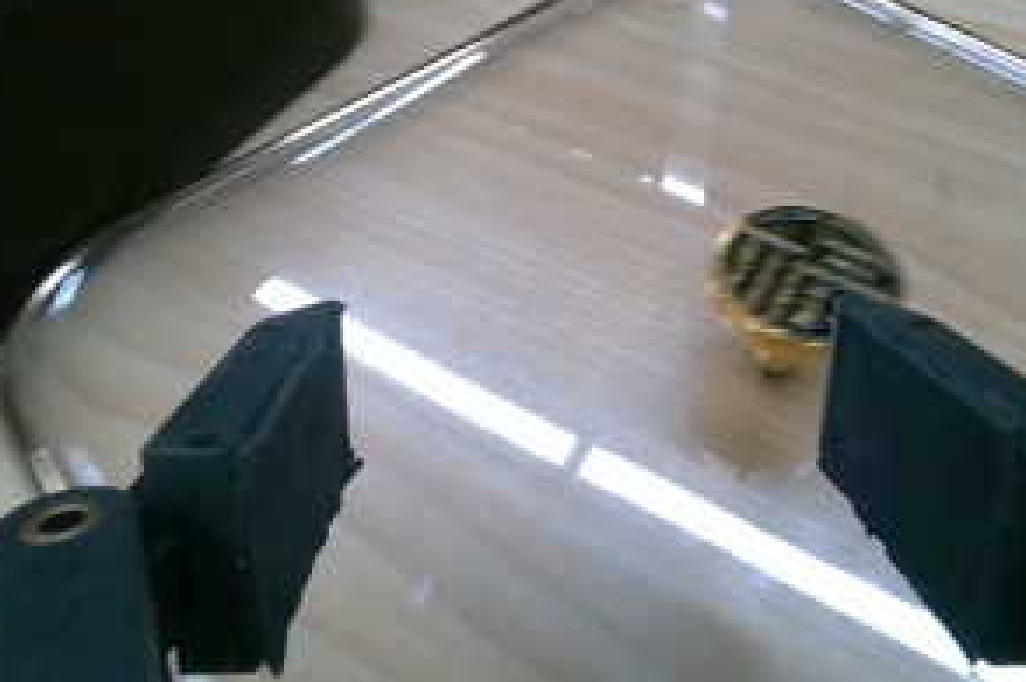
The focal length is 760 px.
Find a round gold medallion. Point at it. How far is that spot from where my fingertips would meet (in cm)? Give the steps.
Where the fingertips would meet: at (580, 352), depth ≈ 11.2 cm
Round gold medallion: at (796, 253), depth ≈ 13.3 cm
Ahead = object depth − fingertip depth = 13.3 − 11.2 = 2.1 cm
Right of the fingertips ≈ 4.0 cm
Down from the fingertips ≈ -1.6 cm
Distance = √(ahead² + right² + down²) = √(2.1² + 4.0² + (-1.6)²) = 4.8 cm
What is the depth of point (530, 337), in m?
0.164
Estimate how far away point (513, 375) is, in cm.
15.8
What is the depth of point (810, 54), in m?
0.224
